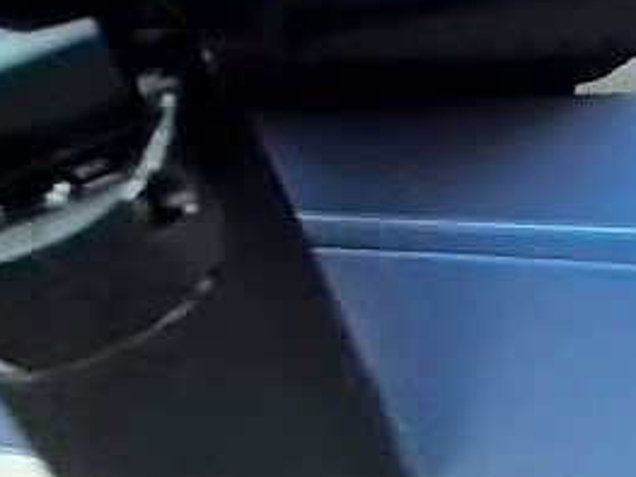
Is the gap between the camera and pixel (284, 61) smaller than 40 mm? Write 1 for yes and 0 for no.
0

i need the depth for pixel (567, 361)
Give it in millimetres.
Close to 84 mm.

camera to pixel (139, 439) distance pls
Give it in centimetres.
Estimated at 6.2 cm.

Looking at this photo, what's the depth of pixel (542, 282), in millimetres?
Pixel (542, 282) sits about 79 mm away.

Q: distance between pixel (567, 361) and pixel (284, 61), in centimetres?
4.7 cm or so.

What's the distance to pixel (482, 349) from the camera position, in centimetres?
Pixel (482, 349) sits about 8.6 cm away.

